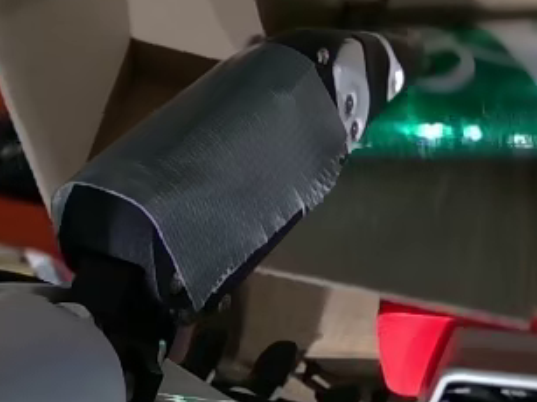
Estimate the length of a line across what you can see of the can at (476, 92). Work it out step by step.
Real span ~ 4.9 cm
Edge pixels: (476, 25), (476, 156)
Span in pixels = 156 - 25 = 131 px
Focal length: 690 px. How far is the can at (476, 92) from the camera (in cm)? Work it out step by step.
Depth = focal length * real span / span in pixels = 690 * 4.9 / 131 = 25.8 cm
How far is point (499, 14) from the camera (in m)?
0.266
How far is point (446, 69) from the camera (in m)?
0.247
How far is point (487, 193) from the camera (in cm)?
32.1
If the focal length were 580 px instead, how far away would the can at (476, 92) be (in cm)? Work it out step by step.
Depth = focal length * real span / span in pixels = 580 * 4.9 / 131 = 21.7 cm
